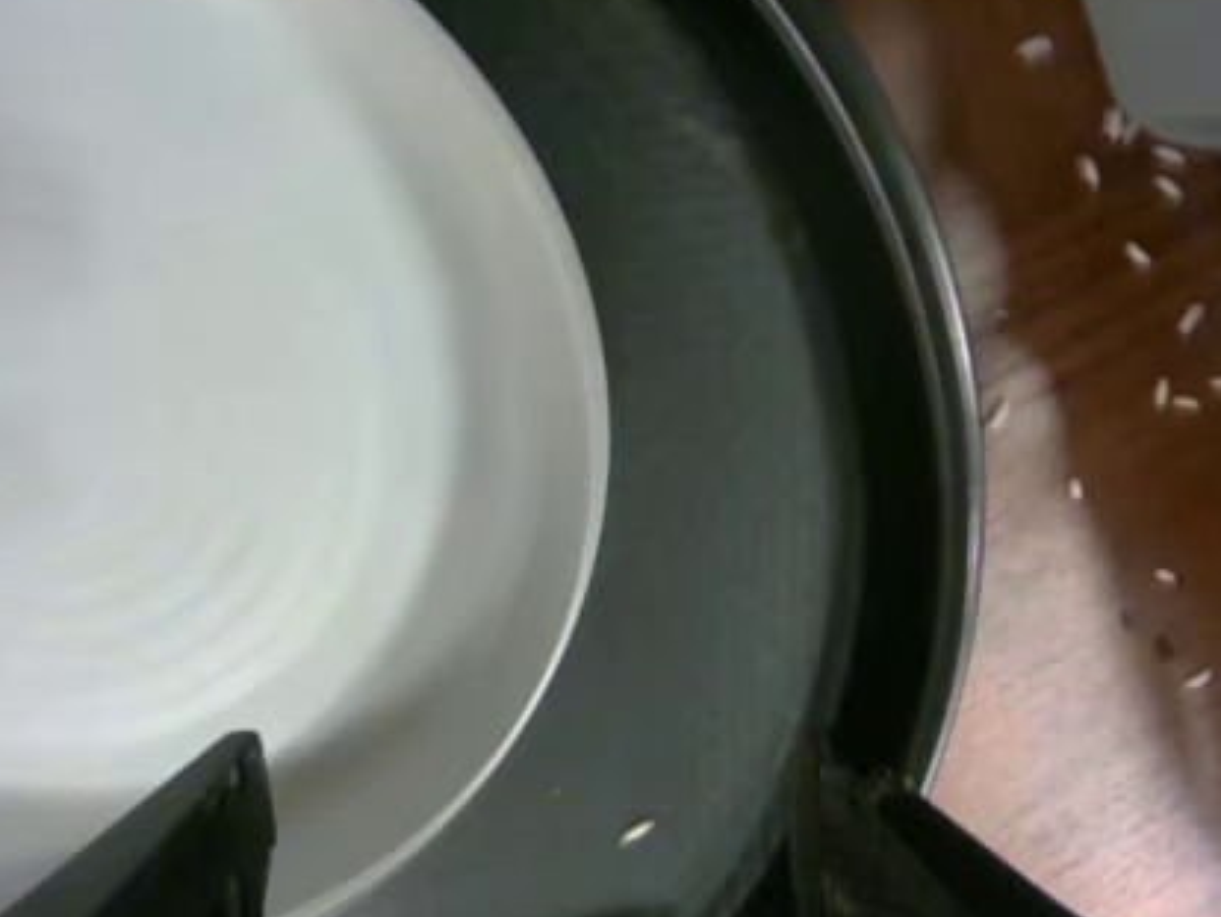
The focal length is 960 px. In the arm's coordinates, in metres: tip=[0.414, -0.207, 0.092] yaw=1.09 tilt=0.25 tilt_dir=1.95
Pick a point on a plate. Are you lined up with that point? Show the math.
Plate: pixel (101, 393)
Going straight down, the gripper lands at: (456, 489)
Offset right in the picture ≈ -0.063 m
Offset up in the picture ≈ 0.020 m
Picture right, in the arm's axes = (cos(yaw), sin(yaw)) = (cos(1.09), sin(1.09)) = (0.462, 0.887)
Picture up, in the arm's axes = (-sin(yaw), cos(yaw)) = (-0.887, 0.462)
Move = offset right * picture right + offset up * picture up = -0.063 * (0.462, 0.887) + 0.020 * (-0.887, 0.462) = (-0.047, -0.047) m
Target = tip + move = (0.414, -0.207) + (-0.047, -0.047) = (0.367, -0.254) m
Length of the move = sqrt((-0.047)^2 + (-0.047)^2) = 0.066 m
Lined up (within 0.02 m)? 0.066 >= 0.02, so no
